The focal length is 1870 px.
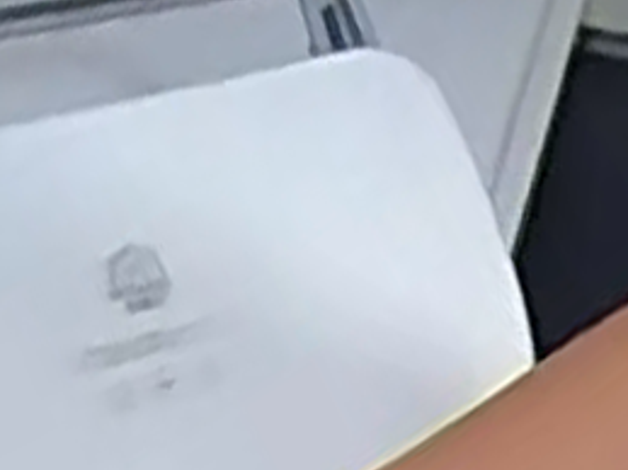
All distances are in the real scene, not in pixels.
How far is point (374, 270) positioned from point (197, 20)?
0.138m

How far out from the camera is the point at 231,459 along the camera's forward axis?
623 millimetres

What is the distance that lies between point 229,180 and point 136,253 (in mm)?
40

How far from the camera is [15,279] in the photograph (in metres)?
0.597

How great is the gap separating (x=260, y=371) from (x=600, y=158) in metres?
0.336

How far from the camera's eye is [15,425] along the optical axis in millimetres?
590

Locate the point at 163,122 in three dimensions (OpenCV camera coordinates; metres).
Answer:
(-0.051, -0.038, 0.629)

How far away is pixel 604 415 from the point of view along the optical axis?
1.433 feet

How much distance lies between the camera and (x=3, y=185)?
0.610 metres

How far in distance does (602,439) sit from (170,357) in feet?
0.695

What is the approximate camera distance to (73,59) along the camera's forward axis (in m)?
0.695

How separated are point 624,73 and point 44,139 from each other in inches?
14.69

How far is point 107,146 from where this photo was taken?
0.622 m

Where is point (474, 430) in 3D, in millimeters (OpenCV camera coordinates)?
(38, 46, 448)

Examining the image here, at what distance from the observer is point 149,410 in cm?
60.8

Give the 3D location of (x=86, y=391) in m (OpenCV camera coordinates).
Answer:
(-0.074, 0.051, 0.601)

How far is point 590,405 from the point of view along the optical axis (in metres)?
0.440
